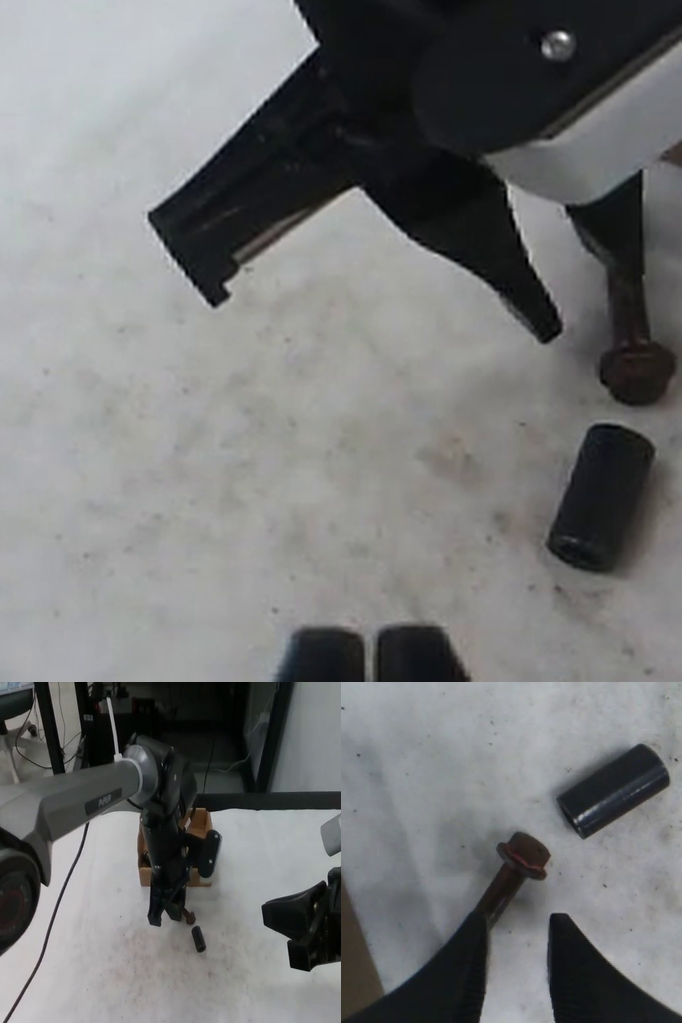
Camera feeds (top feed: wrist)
Operator: Grasp planning: width of the sleeve at column 601, row 492?
Robot: 19 mm.
Operator: From end to end, how long is the sleeve at column 601, row 492?
A: 37 mm
B: 21 mm
Robot: A
Operator: Range to the sleeve at column 601, row 492?
A: 187 mm
B: 320 mm
Robot: B
